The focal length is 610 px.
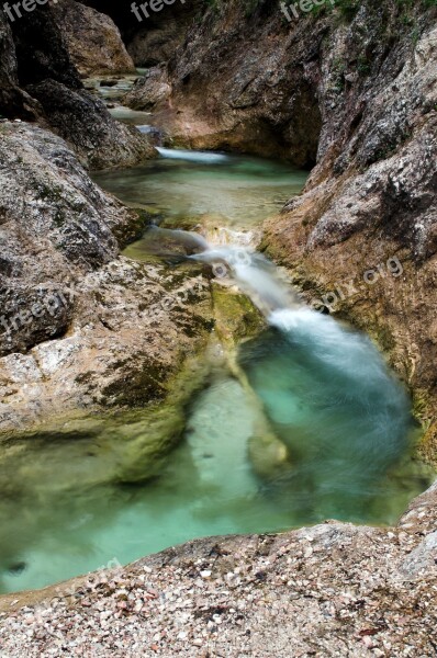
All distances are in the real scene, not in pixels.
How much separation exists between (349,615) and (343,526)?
2.65ft

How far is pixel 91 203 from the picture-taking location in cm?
827

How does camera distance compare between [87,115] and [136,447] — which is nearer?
[136,447]

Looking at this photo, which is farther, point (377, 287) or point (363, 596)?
point (377, 287)

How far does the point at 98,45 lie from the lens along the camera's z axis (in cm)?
2394

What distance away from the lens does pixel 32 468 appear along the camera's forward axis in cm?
529

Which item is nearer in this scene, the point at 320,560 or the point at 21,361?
the point at 320,560

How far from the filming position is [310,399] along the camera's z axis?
655 cm

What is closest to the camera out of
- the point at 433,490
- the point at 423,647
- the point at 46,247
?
the point at 423,647

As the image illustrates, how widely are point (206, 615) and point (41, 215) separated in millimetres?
5172

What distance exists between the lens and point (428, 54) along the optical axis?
741 centimetres

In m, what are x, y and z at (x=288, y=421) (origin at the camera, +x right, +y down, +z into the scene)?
(0.71, 0.94, 6.14)

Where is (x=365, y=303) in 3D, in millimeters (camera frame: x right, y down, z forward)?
(1768, -311, 7297)

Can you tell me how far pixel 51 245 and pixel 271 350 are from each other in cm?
286

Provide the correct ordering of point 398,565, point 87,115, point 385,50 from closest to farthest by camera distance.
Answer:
1. point 398,565
2. point 385,50
3. point 87,115

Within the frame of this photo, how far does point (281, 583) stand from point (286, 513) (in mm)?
1511

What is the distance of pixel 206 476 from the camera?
5445 mm

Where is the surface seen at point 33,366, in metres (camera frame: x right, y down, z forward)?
(-1.84, 0.38, 6.01)

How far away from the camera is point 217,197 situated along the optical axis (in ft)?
35.4

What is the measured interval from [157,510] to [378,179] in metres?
4.78

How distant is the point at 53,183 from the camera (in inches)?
294

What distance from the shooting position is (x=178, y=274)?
25.3 feet

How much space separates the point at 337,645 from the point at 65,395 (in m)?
3.64
